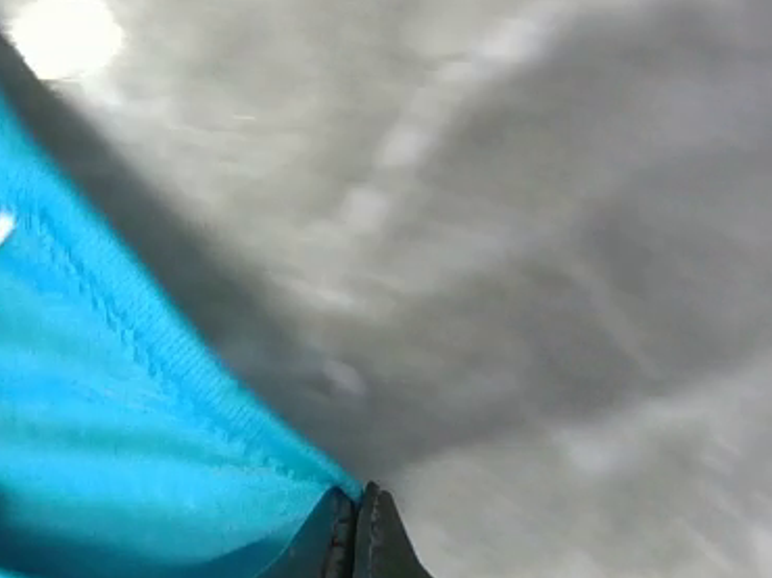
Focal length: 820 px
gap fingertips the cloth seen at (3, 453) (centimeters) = 6.7
